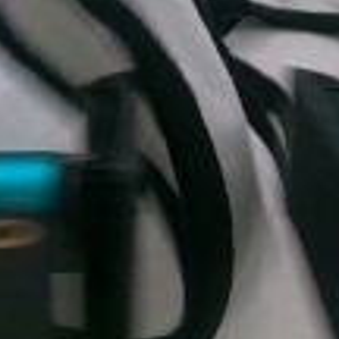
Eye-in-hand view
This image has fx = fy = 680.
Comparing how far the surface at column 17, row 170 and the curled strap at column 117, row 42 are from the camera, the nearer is the surface at column 17, row 170.
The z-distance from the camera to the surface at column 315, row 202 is 9.6 centimetres.
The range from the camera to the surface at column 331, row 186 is 9.0 centimetres.
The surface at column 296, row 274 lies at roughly 17.3 centimetres from the camera.
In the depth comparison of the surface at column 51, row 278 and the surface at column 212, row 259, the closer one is the surface at column 51, row 278.
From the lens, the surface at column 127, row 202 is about 8.2 centimetres away.
